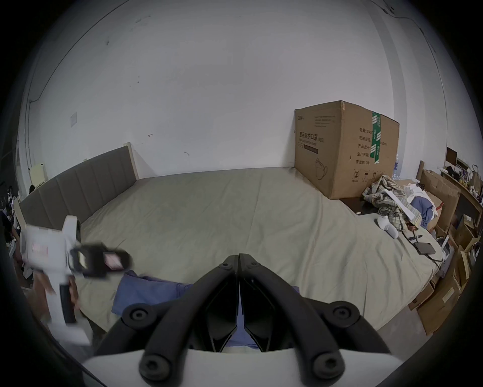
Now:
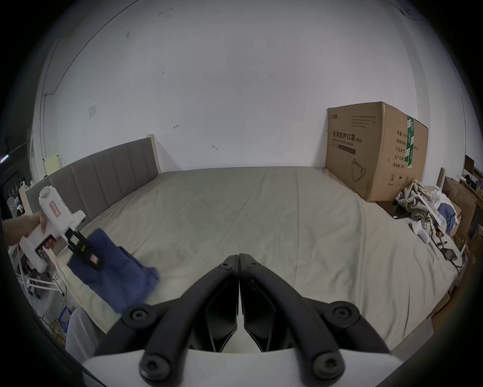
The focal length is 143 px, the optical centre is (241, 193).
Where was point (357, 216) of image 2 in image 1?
[314, 213]
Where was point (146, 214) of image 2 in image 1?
[123, 219]
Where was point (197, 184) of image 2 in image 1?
[169, 189]
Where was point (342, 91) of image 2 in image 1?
[310, 91]
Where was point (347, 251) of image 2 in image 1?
[294, 247]
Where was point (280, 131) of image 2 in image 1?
[247, 135]
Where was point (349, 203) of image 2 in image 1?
[309, 202]
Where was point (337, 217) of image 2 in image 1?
[292, 215]
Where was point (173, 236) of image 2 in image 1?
[144, 237]
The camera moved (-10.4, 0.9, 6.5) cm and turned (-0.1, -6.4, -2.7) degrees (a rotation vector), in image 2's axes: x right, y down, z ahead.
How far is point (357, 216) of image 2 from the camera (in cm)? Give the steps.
Same point in image 1: (314, 213)
Lens distortion: too large to triangulate
Estimated depth ≈ 44.9 cm
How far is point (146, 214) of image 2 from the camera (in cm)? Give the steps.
Same point in image 1: (123, 219)
Lens distortion: too large to triangulate
Estimated depth ≈ 56.0 cm
